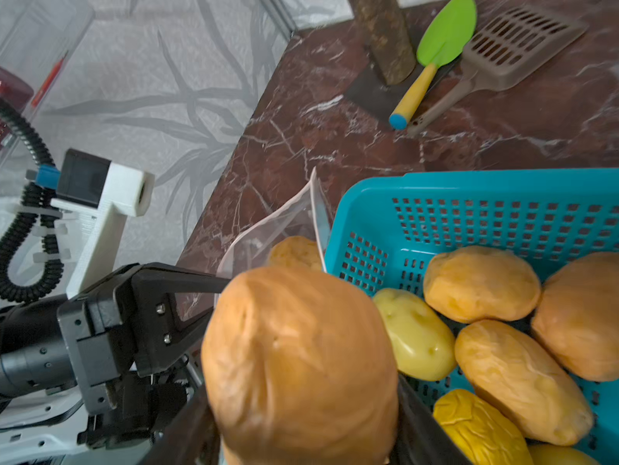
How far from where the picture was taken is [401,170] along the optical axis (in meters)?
0.372

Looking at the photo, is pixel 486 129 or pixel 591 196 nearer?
pixel 591 196

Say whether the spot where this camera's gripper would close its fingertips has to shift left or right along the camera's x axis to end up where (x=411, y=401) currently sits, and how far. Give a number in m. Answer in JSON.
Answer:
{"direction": "right", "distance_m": 0.033}

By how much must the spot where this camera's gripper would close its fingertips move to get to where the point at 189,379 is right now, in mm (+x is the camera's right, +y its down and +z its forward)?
(-215, 196, 368)

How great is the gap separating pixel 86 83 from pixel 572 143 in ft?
2.381

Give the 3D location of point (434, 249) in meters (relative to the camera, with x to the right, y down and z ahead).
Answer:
(0.143, 0.019, 0.305)

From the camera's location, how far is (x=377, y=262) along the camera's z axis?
31.4 centimetres

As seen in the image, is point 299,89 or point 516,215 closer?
point 516,215

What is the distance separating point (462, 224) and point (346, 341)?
0.232 m

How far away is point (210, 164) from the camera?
675 millimetres

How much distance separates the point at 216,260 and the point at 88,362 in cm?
39.9

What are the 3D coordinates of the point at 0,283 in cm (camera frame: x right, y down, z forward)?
(-19.7, 3.0, 15.9)

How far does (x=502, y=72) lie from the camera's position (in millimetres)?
315

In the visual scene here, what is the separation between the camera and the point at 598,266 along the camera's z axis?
19.8cm

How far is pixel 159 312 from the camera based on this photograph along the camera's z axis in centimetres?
17.9

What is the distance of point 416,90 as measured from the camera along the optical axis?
363 mm

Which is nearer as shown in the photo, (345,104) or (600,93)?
(600,93)

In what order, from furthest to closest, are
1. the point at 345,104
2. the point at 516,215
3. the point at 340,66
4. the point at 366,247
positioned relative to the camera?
the point at 340,66
the point at 345,104
the point at 366,247
the point at 516,215

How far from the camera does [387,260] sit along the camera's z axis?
323mm

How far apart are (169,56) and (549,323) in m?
0.714

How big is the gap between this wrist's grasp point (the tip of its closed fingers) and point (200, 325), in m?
0.134

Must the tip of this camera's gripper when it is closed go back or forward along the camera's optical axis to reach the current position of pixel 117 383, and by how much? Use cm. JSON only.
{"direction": "forward", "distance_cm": 6.2}

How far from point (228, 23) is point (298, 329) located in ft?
2.402

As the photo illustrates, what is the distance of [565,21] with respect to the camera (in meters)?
0.302

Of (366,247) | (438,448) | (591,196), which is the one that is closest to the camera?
(438,448)

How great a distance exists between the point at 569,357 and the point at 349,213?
7.81 inches

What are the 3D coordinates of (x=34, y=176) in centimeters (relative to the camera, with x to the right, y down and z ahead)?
(-17.8, -3.4, 16.3)
